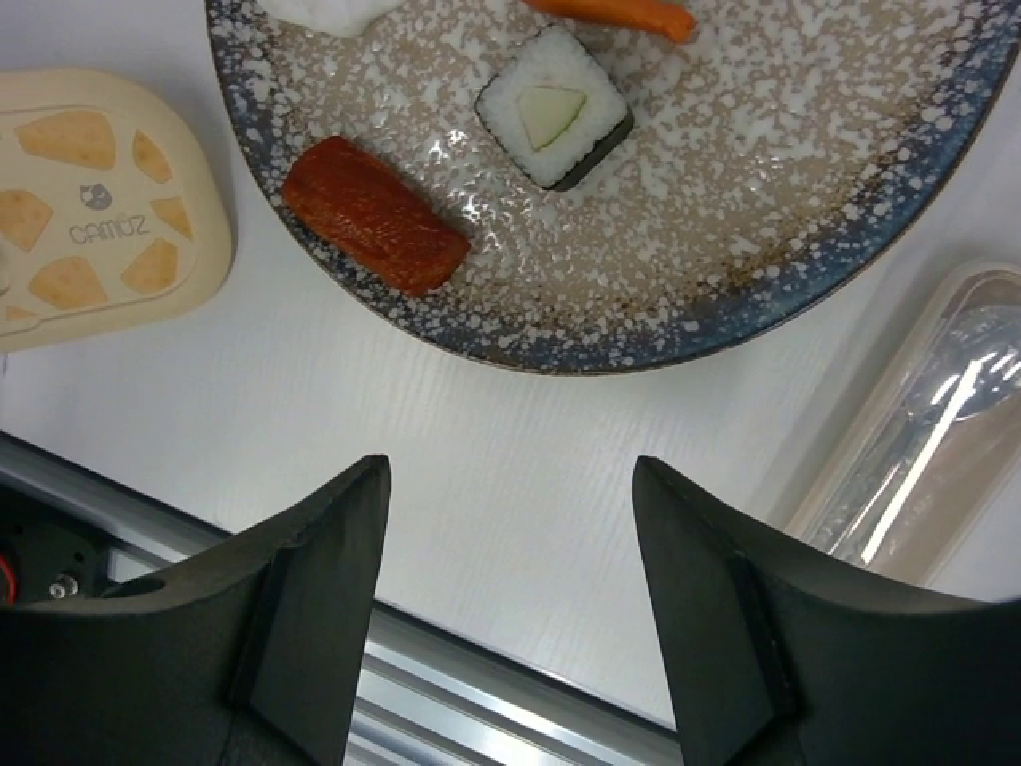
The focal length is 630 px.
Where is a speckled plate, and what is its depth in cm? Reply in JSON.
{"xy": [800, 134], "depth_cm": 21.0}
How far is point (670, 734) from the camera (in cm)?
29.7
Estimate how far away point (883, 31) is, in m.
0.196
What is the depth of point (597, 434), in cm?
26.2
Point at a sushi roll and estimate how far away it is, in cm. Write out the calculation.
Location: (554, 110)
Endpoints: (508, 153), (600, 67)
Size in the image = sqrt((600 - 508)**2 + (153 - 67)**2) = 126 px
Physical size ~ 4.0 cm
Distance = focal length * physical size / size in the image = 630 * 4.0 / 126 = 20.0 cm
